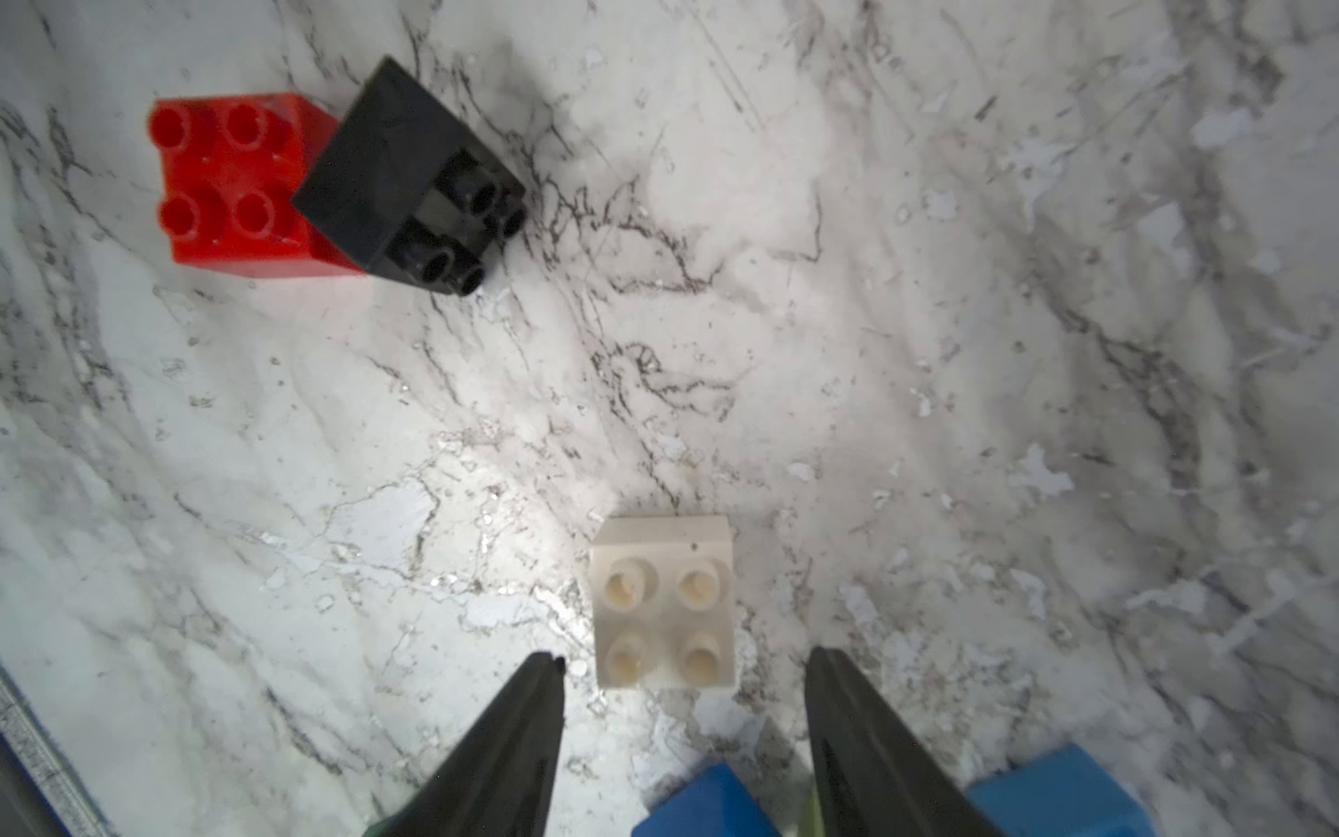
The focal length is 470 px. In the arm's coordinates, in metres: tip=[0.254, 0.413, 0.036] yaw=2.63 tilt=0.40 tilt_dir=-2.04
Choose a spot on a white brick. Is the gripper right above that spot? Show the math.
White brick: at (662, 602)
Spot straight below the gripper: (677, 624)
Gap right in the picture ~ -0.004 m
Gap up in the picture ~ 0.006 m
Picture right, in the arm's axes = (cos(yaw), sin(yaw)) = (cos(2.63), sin(2.63)) = (-0.872, 0.490)
Picture up, in the arm's axes = (-sin(yaw), cos(yaw)) = (-0.490, -0.872)
Move = gap right * picture right + gap up * picture up = -0.004 * (-0.872, 0.490) + 0.006 * (-0.490, -0.872) = (0.001, -0.007) m
Target = tip + move = (0.254, 0.413) + (0.001, -0.007) = (0.255, 0.406) m
Distance to move = sqrt(0.001**2 + (-0.007)**2) = 0.007 m
Lined up (within 0.02 m)? 0.007 < 0.02, so yes
